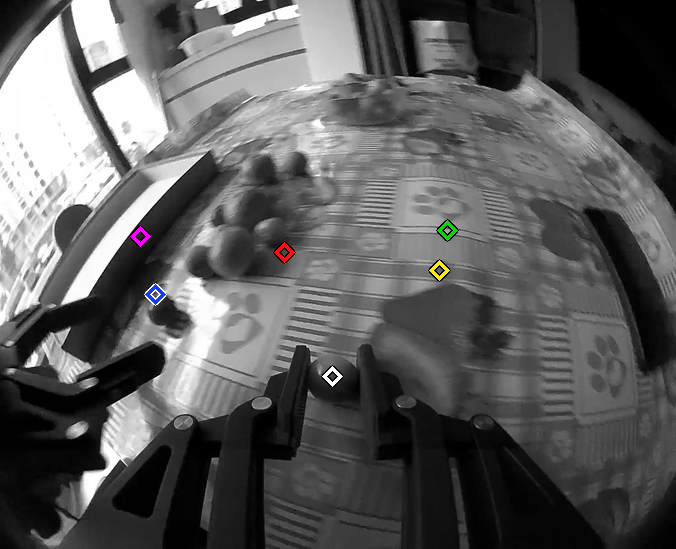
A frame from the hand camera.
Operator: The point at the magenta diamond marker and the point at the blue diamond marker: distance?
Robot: 7.3 centimetres
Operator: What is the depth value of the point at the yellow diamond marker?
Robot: 15.4 centimetres
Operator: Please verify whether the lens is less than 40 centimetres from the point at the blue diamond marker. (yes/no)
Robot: yes
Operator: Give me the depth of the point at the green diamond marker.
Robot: 17.2 centimetres
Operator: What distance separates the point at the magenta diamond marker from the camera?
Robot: 21.1 centimetres
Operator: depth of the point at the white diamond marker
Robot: 9.9 centimetres
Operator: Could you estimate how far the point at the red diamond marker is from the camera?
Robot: 18.8 centimetres
